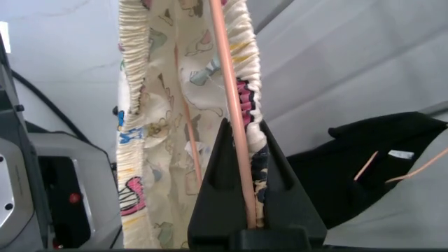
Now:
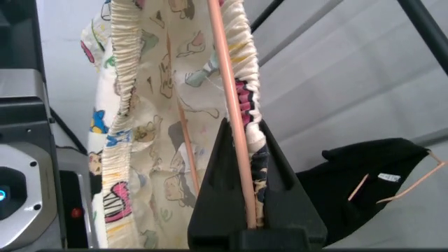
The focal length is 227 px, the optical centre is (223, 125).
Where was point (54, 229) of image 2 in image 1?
[33, 228]
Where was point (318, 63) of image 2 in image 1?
[322, 27]
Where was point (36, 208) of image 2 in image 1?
[7, 207]
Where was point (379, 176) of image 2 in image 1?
[389, 153]
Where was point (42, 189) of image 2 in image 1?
[12, 186]
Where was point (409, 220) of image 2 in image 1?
[418, 192]
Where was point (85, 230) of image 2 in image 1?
[86, 214]
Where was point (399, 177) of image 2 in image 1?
[412, 154]
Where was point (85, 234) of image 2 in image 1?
[86, 219]
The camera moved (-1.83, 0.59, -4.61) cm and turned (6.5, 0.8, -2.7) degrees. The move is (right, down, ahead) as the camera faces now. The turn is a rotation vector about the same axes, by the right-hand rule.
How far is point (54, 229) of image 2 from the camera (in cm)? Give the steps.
Match in image 1: (33, 228)
Lens distortion: too large to triangulate
Estimated depth ≈ 31.0 cm
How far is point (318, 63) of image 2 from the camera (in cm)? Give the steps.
Match in image 1: (322, 27)
Lens distortion: small
With the camera's turn undone = (322, 27) rotated by (-6.5, -0.8, 2.7) degrees = (318, 61)
Shift in y = 61 - 63 = -2 px, too small to triangulate
Estimated depth ≈ 82.8 cm
